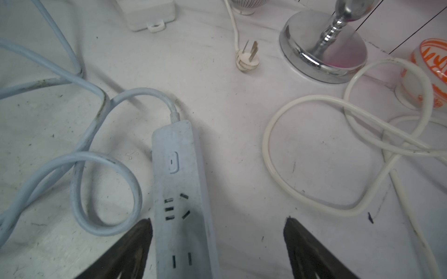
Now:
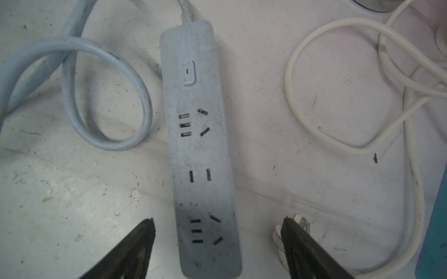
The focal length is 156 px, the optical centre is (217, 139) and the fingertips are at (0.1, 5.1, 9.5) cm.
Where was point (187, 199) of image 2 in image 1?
out of view
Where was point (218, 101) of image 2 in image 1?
[197, 186]
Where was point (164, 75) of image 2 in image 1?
[154, 164]
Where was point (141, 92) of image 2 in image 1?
[132, 185]
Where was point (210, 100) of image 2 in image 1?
[190, 185]
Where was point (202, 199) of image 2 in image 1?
out of view
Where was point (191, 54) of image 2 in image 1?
[175, 147]
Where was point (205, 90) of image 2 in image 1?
[186, 176]
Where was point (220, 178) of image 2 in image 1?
[201, 262]
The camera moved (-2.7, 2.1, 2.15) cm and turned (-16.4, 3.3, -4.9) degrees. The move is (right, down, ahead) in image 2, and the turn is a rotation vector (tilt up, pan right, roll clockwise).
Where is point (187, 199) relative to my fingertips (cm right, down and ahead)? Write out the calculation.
Same point in image 1: out of view, so can't triangulate
Depth ≈ 10.9 cm
Right of the camera ≈ -2.1 cm
Down from the camera ≈ 3.9 cm
Offset = (right, down, depth) − fingertips = (-2.1, 3.9, 10.9) − (0.1, 5.1, 9.5) = (-2.2, -1.2, 1.4) cm
Would closing now pinch that exact spot? no
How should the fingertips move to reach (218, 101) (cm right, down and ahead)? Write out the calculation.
Same point in image 1: (197, 186)
Lens distortion: small, but non-square pixels can throw off triangulation
Depth ≈ 11.1 cm
Right of the camera ≈ 0.1 cm
Down from the camera ≈ -2.5 cm
Offset = (right, down, depth) − fingertips = (0.1, -2.5, 11.1) − (0.1, 5.1, 9.5) = (0.0, -7.6, 1.6) cm
Would closing now pinch that exact spot? no
